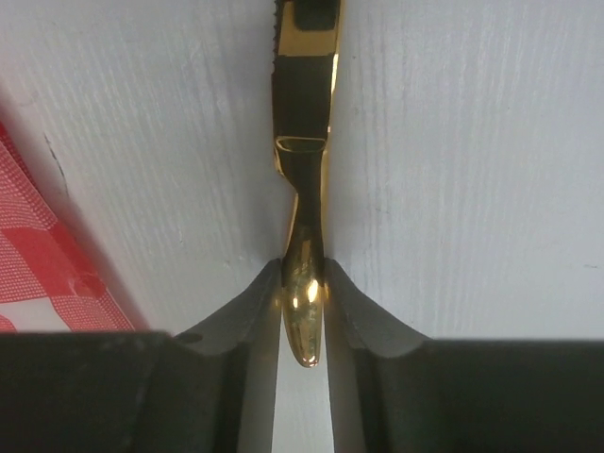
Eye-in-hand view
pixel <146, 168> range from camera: 12.3 centimeters
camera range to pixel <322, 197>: 12.7 centimeters
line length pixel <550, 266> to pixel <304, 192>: 10.8 centimeters
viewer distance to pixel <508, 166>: 12.6 centimeters
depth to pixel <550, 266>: 15.0 centimeters
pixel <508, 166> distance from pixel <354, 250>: 6.1 centimeters
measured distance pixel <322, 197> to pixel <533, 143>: 7.3 centimeters
